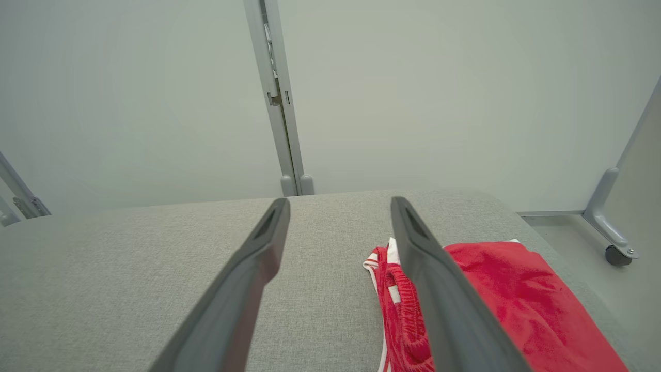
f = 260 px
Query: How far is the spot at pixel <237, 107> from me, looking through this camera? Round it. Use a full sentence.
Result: From where the picture was taken, the spot at pixel <237, 107> is about 29 inches away.
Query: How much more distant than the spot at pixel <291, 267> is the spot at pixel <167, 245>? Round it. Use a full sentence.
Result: The difference in camera distance, the spot at pixel <167, 245> minus the spot at pixel <291, 267>, is 2 inches.
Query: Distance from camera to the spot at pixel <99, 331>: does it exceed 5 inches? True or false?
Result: True.
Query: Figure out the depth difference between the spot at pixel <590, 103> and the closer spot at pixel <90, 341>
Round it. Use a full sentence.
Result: Behind the spot at pixel <90, 341>, at a greater camera distance, sits the spot at pixel <590, 103>, by 15 inches.
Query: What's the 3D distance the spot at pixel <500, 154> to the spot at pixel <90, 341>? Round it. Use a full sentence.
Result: The spot at pixel <90, 341> lies at a distance from the spot at pixel <500, 154> of about 38 inches.
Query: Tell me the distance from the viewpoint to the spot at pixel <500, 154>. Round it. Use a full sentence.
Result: The scene depth at the spot at pixel <500, 154> is 30 inches.
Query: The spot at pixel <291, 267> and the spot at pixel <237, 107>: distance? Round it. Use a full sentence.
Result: As the crow flies, the spot at pixel <291, 267> to the spot at pixel <237, 107> is 22 inches.
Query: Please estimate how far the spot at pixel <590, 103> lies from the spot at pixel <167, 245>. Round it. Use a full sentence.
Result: The real-world distance between the spot at pixel <590, 103> and the spot at pixel <167, 245> is approximately 41 inches.
